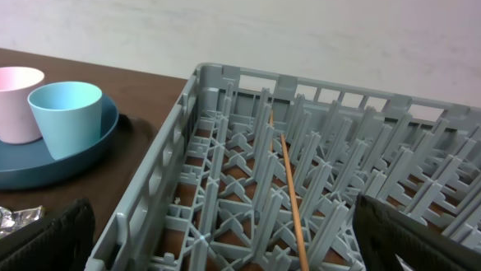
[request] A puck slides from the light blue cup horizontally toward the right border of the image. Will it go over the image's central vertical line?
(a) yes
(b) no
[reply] a
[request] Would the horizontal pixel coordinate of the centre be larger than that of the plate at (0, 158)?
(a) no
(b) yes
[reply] b
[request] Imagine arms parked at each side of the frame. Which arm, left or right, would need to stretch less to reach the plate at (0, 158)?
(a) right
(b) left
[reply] b
